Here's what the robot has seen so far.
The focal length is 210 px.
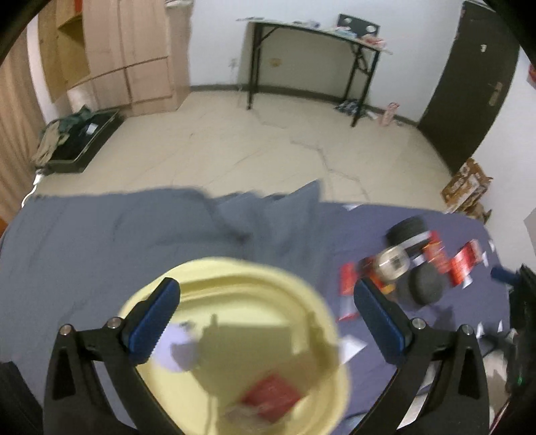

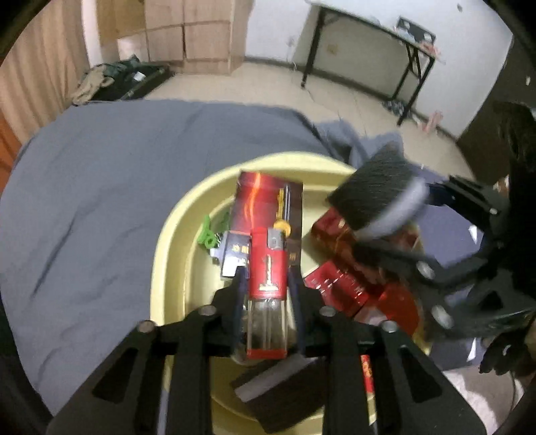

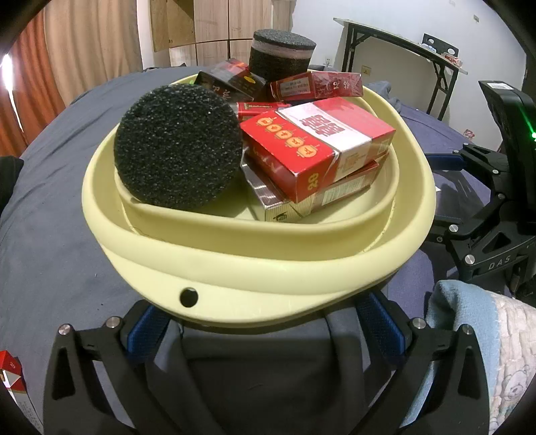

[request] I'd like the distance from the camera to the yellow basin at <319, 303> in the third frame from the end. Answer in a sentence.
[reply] From the lens, the yellow basin at <319, 303> in the third frame from the end is about 0.21 meters away.
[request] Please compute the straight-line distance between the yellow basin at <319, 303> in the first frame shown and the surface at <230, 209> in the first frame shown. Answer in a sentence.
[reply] A straight line from the yellow basin at <319, 303> in the first frame shown to the surface at <230, 209> in the first frame shown would be 0.17 meters long.
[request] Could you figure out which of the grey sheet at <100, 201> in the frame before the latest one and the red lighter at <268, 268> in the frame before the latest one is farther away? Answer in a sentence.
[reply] Of the grey sheet at <100, 201> in the frame before the latest one and the red lighter at <268, 268> in the frame before the latest one, the one sitting further away is the grey sheet.
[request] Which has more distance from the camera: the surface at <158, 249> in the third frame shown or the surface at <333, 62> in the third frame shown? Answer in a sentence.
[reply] Of the surface at <333, 62> in the third frame shown and the surface at <158, 249> in the third frame shown, the one sitting further away is the surface at <333, 62> in the third frame shown.
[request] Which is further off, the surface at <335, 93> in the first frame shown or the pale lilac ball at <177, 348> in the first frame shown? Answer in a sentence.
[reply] Between the surface at <335, 93> in the first frame shown and the pale lilac ball at <177, 348> in the first frame shown, the object deeper in the scene is the surface at <335, 93> in the first frame shown.
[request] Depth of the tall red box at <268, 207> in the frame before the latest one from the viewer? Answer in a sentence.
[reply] The distance from the camera to the tall red box at <268, 207> in the frame before the latest one is 0.15 meters.
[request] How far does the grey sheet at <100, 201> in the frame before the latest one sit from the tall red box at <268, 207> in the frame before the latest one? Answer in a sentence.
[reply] The actual distance between the tall red box at <268, 207> in the frame before the latest one and the grey sheet at <100, 201> in the frame before the latest one is close to 0.19 meters.
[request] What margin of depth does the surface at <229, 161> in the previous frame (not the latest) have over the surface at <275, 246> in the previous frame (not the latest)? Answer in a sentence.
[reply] Along the optical axis, the surface at <229, 161> in the previous frame (not the latest) lies beyond the surface at <275, 246> in the previous frame (not the latest) by 0.11 meters.
